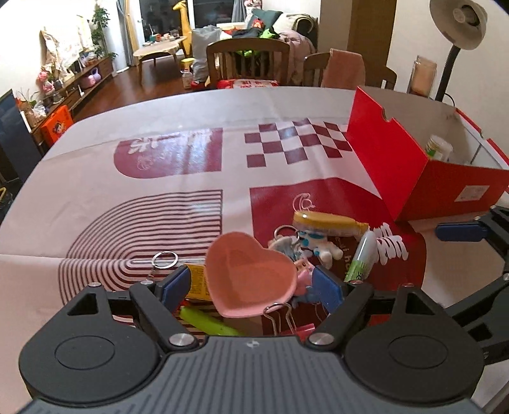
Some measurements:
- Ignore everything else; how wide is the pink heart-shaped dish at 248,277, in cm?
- About 7.0 centimetres.
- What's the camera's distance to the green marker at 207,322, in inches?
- Roughly 7.7 inches.
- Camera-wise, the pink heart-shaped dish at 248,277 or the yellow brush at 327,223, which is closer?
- the pink heart-shaped dish
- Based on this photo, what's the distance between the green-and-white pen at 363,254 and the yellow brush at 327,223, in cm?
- Roughly 5.0 centimetres in a straight line.
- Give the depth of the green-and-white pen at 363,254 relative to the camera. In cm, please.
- Estimated at 22.1 centimetres.
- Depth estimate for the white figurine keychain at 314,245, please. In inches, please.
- That's 9.4 inches.
